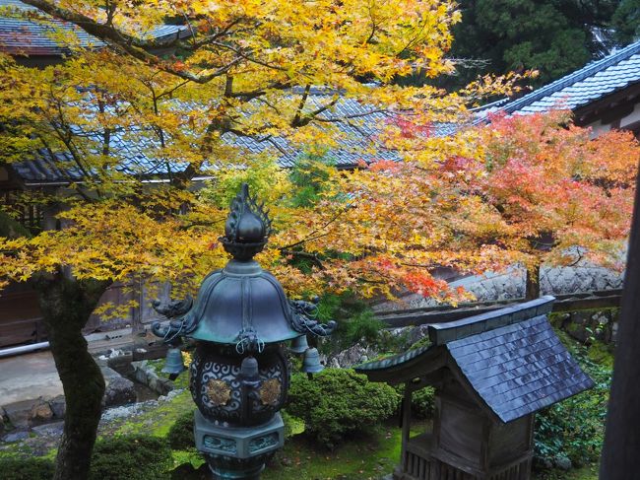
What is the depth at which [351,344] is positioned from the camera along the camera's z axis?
40.8 feet

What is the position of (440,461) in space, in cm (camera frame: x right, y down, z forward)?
(163, 299, 798)

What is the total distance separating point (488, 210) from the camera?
11.6 meters

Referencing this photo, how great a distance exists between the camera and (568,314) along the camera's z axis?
15023 millimetres

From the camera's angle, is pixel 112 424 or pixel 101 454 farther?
pixel 112 424

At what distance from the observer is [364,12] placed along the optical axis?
6.09 meters

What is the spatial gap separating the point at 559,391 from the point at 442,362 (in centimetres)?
164

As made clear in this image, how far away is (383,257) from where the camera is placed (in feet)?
23.6

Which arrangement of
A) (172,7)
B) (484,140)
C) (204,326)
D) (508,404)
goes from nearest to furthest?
(204,326), (172,7), (508,404), (484,140)

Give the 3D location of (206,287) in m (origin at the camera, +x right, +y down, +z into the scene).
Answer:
(-0.71, 0.29, 3.67)

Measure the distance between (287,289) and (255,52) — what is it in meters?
2.93

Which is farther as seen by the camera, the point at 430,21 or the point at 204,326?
the point at 430,21

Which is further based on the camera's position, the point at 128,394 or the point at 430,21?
the point at 128,394

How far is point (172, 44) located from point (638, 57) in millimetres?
13836

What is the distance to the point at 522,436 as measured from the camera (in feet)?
26.5

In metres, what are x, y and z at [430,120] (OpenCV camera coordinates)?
(1.29, -1.39, 6.89)

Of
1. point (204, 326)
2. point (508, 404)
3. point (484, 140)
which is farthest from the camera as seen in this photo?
point (484, 140)

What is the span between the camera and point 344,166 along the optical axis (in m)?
15.9

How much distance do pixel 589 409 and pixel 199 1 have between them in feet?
31.5

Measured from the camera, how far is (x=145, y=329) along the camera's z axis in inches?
562

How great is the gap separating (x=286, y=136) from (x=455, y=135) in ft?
6.50

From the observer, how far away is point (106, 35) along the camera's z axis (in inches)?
236

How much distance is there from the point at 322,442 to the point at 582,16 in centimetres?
2407
